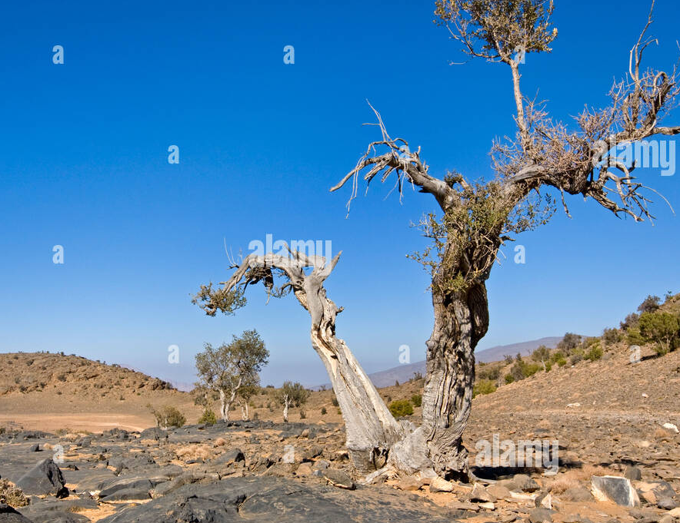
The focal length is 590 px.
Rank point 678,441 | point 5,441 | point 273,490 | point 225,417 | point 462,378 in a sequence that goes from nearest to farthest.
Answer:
point 273,490
point 462,378
point 678,441
point 5,441
point 225,417

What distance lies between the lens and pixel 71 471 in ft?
50.5

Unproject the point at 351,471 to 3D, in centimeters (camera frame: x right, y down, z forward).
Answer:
(26, 481, 1323)

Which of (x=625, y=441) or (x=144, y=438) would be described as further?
(x=144, y=438)

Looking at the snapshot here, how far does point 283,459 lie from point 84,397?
48.9 metres

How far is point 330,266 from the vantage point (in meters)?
14.5

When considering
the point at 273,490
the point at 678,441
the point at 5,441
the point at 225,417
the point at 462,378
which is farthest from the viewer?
the point at 225,417

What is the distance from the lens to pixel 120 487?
488 inches

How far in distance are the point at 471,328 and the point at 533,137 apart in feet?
13.4

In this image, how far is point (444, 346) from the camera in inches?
492

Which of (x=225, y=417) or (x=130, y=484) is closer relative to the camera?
(x=130, y=484)

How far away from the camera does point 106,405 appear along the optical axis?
2132 inches

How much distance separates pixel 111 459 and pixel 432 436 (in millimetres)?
11051

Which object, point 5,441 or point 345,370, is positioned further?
point 5,441

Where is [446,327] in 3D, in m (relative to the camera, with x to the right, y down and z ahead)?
(2.19, 1.39, 12.34)

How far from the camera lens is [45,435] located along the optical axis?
2757 centimetres

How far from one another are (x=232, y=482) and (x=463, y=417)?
5093 millimetres

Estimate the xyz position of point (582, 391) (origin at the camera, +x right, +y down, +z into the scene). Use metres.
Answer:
(11.06, 6.02, 27.68)

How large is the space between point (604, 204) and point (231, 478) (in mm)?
9745

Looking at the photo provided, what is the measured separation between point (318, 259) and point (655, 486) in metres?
8.37

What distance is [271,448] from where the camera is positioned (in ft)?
63.8

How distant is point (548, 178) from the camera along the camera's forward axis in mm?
12302

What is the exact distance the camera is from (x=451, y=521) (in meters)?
9.40
